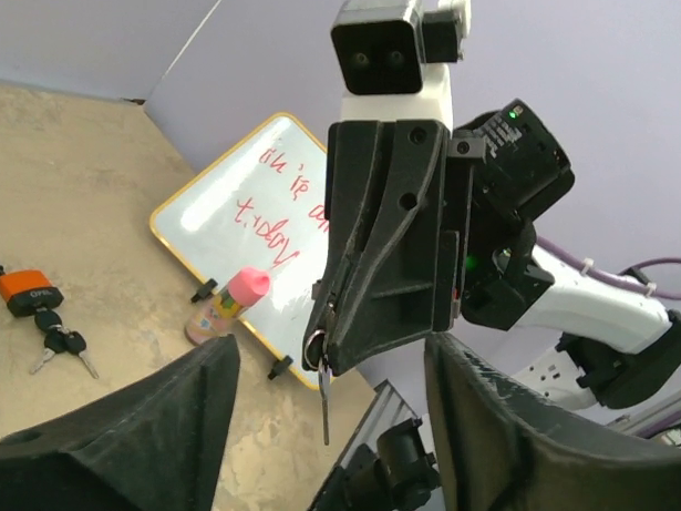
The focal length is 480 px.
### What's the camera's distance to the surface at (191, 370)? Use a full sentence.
From where the picture was taken, the surface at (191, 370) is about 0.108 m away.

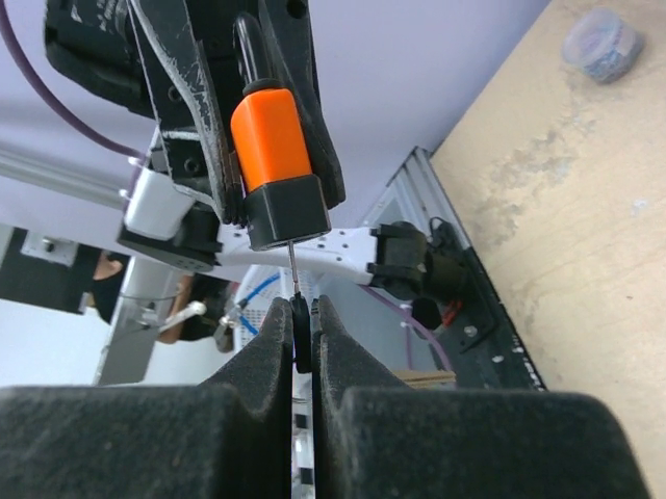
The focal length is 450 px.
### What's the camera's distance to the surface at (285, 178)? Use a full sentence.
From where the picture was taken, the surface at (285, 178) is about 0.120 m away.

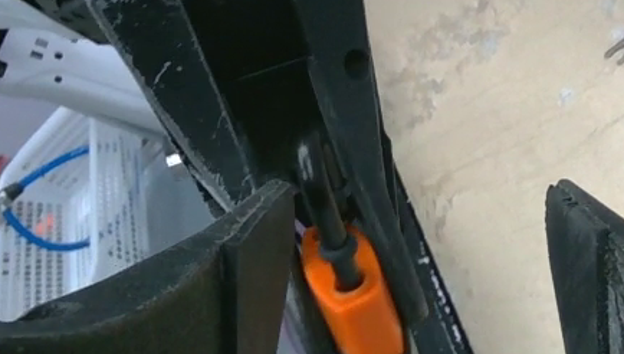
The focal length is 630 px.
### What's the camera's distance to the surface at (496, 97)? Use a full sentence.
From where the picture was taken, the surface at (496, 97) is about 0.563 m away.

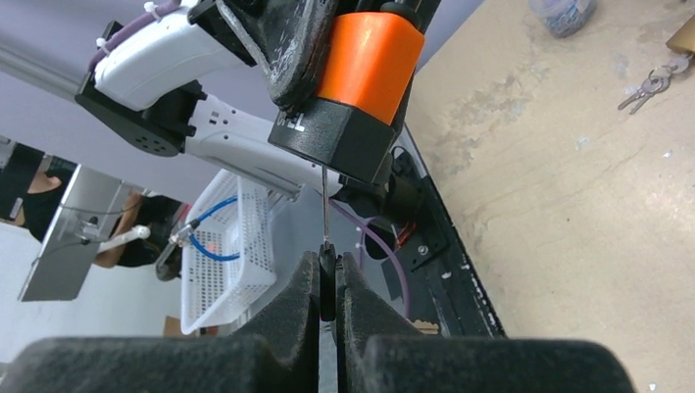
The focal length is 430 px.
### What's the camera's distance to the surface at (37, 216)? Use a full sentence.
From where the picture was taken, the surface at (37, 216) is about 1.645 m away.

